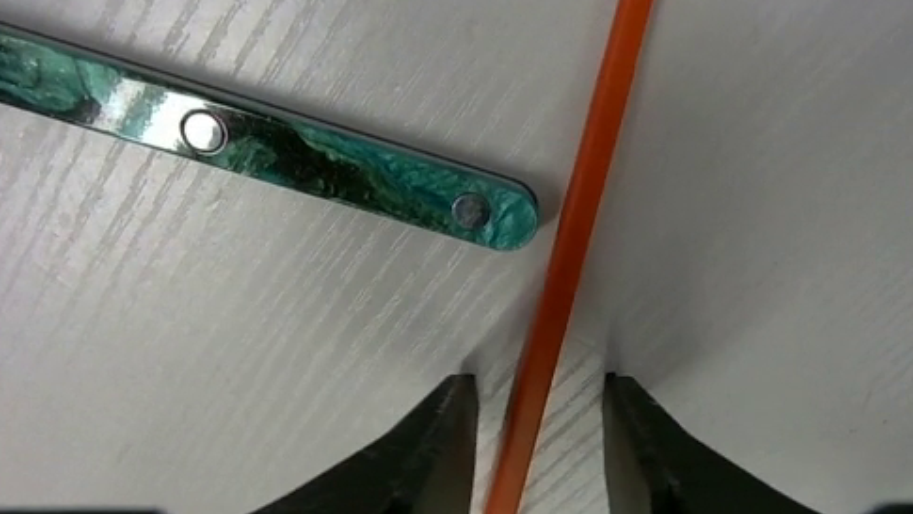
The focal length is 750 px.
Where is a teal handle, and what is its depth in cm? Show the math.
Location: (224, 132)
Edges: (224, 168), (244, 101)
Size in pixels = sqrt((244 - 224)**2 + (168 - 101)**2) = 70 px
Real size ~ 1.2 cm
Depth = focal length * real size / size in pixels = 750 * 1.2 / 70 = 12.9 cm
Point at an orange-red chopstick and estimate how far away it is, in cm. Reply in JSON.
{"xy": [584, 196], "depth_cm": 13.1}
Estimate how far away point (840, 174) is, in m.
0.131
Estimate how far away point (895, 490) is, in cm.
15.9
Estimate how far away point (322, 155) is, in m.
0.125
